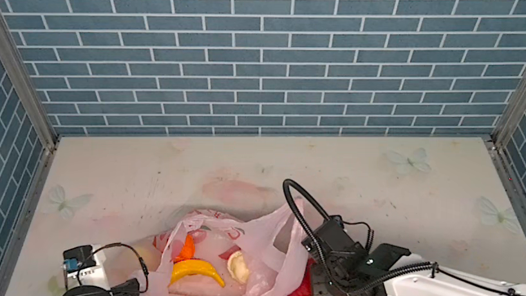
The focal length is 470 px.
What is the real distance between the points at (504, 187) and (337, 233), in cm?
66.1
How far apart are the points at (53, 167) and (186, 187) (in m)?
0.34
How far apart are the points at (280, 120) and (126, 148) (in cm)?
40.6
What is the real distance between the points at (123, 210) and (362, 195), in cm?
55.8
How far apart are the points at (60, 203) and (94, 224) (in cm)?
11.2
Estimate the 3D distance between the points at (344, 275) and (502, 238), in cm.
56.0
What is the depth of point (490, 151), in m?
1.24
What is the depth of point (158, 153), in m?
1.21
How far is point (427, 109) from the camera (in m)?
1.21
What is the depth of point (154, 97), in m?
1.17
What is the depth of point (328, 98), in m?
1.18
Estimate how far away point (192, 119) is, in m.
1.23
